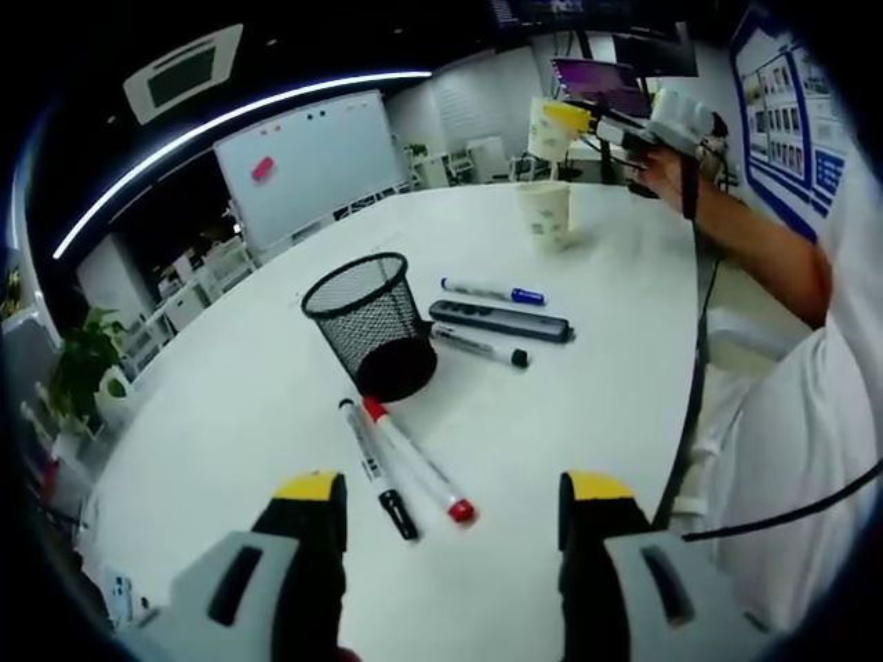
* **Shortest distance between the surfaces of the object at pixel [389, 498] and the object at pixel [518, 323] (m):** 0.123 m
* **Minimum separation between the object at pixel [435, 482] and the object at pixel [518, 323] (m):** 0.114 m
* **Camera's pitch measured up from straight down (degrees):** 55 degrees
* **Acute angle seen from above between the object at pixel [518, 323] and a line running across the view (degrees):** 33 degrees
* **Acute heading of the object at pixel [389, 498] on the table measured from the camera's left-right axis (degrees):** 60 degrees
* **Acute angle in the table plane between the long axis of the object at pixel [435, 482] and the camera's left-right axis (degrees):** 53 degrees
